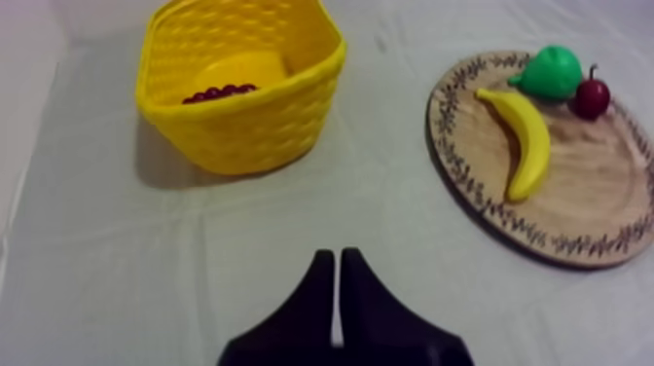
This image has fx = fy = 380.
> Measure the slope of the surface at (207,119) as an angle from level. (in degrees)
83 deg
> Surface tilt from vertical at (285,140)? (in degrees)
9 deg
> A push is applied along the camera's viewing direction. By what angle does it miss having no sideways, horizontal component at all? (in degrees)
35 deg
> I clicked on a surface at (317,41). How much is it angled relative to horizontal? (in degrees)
78 deg
